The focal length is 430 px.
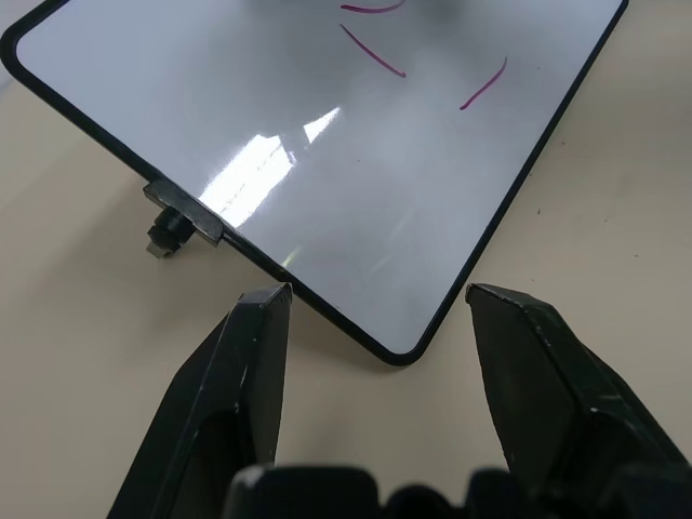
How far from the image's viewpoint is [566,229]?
19.4 cm

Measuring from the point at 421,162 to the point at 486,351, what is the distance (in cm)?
11.4

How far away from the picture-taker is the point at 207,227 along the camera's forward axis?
6.06 inches

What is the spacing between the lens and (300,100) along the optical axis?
0.176 meters

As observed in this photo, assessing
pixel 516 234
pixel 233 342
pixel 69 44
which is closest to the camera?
pixel 233 342

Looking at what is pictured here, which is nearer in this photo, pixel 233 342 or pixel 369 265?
pixel 233 342

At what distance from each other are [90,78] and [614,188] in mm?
224

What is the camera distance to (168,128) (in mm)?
155

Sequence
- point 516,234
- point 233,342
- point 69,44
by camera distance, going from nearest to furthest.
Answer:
1. point 233,342
2. point 69,44
3. point 516,234

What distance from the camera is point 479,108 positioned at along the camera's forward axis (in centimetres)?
20.5

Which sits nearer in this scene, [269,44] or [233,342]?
[233,342]

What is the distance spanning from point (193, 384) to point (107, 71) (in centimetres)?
13.5

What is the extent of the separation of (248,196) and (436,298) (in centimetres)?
8.8

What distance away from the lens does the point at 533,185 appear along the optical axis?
209 millimetres

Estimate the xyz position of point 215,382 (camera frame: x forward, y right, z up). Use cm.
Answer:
(6.4, -2.0, -1.8)

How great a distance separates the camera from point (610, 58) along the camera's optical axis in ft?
0.774

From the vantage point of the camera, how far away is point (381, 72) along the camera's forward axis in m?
0.192

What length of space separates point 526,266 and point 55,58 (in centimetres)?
19.8

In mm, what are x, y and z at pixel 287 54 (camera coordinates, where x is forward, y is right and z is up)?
(176, -25, 86)

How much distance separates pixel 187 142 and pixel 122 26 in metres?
0.047

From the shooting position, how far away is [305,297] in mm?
165

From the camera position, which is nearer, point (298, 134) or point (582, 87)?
point (298, 134)

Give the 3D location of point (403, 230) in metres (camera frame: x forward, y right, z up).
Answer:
(0.181, 0.024, 0.013)
